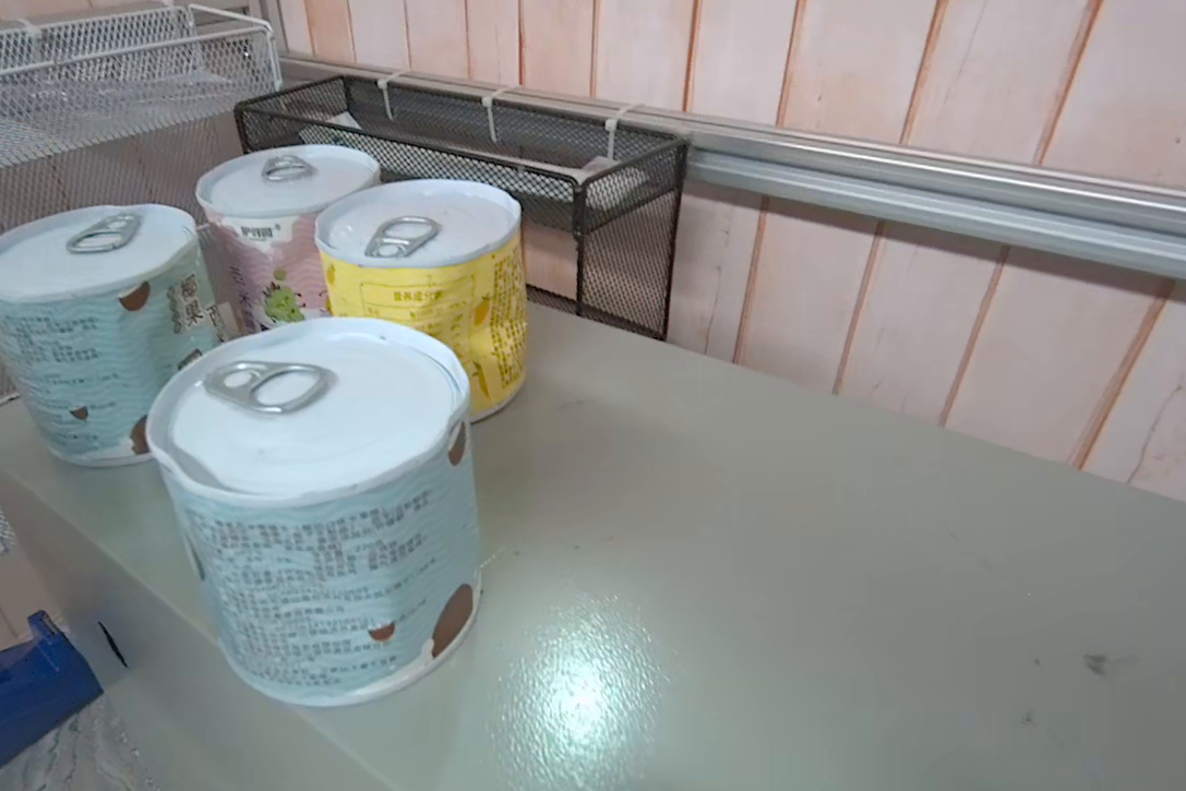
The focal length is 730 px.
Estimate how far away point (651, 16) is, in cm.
48.0
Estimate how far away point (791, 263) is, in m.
0.493
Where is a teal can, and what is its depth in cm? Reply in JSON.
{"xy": [88, 286], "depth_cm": 22.7}
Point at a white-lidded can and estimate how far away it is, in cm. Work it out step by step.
Position in the image: (313, 427)
Edges: (278, 327), (404, 684)
Apparent size = sqrt((404 - 278)^2 + (684 - 327)^2) = 379 px
True size: about 9.5 cm
Distance from the camera = focal length * true size / apparent size = 730 * 9.5 / 379 = 18.3 cm
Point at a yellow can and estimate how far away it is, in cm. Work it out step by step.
Position in the image: (422, 240)
Edges: (330, 307), (525, 294)
Apparent size = sqrt((525 - 330)^2 + (307 - 294)^2) = 195 px
True size: about 6.8 cm
Distance from the camera = focal length * true size / apparent size = 730 * 6.8 / 195 = 25.5 cm
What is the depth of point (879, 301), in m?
0.466
